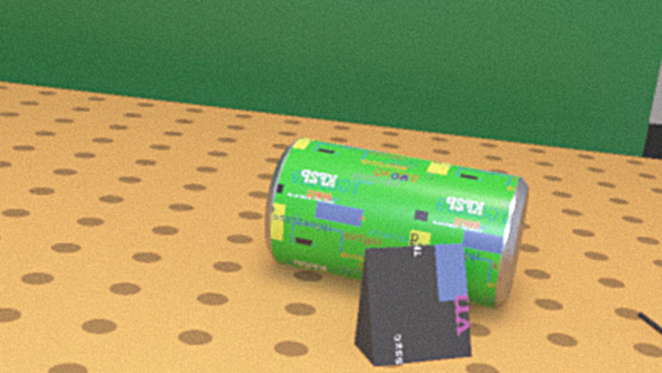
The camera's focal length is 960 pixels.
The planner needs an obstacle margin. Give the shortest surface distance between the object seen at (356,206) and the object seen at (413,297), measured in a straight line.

0.6 in

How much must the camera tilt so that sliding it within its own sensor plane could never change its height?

73 degrees

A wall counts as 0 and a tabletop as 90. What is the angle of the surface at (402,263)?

26 degrees

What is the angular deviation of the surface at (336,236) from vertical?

4 degrees

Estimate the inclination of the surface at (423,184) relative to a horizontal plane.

35 degrees

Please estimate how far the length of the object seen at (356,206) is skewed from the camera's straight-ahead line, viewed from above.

75 degrees

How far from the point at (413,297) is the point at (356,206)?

2.5 in

